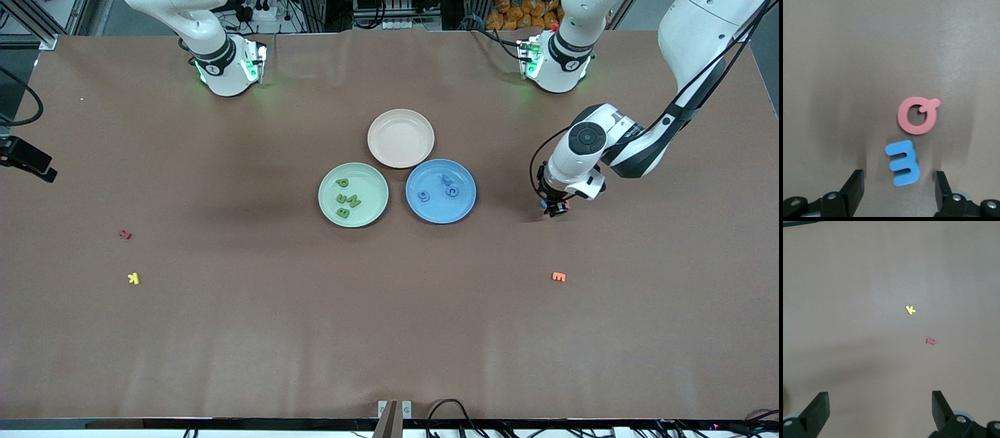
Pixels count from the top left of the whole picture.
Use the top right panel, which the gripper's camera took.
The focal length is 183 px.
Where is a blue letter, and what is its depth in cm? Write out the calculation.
Position in the image: (903, 162)
Edge pixels: (897, 141), (908, 184)
Span in the image = sqrt((908 - 897)**2 + (184 - 141)**2) = 44 px
Actual span ~ 3.8 cm
Distance from the camera = focal length * actual span / span in the image = 183 * 3.8 / 44 = 15.8 cm
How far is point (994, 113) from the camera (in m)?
0.16
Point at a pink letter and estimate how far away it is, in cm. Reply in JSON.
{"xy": [918, 115], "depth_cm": 16.2}
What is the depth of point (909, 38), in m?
0.16
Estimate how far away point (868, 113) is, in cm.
16.3
